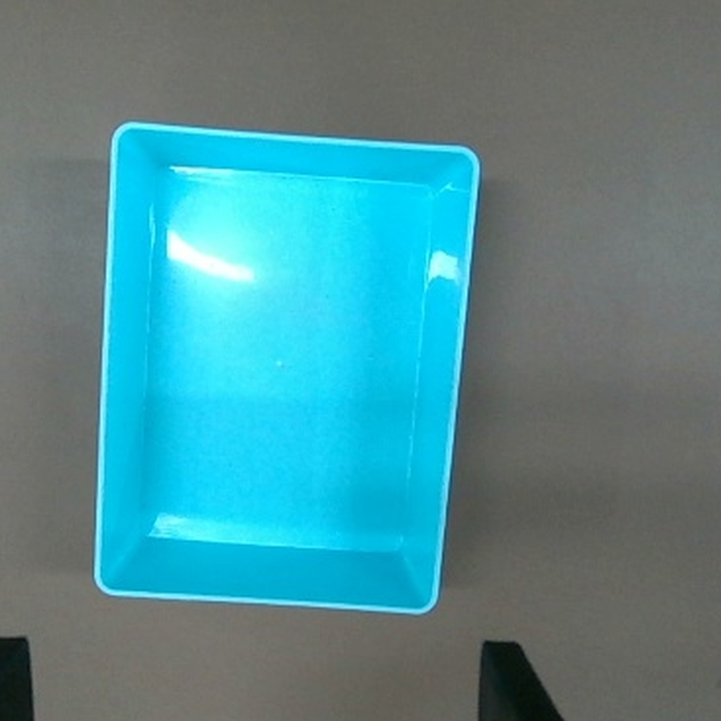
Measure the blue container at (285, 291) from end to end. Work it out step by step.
True size: about 32.6 cm
Opposite edges: (263, 601), (297, 137)
Apparent size = sqrt((297 - 263)^2 + (601 - 137)^2) = 465 px
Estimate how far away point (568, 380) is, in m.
0.62
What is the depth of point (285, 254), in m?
0.60
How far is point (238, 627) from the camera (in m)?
0.64
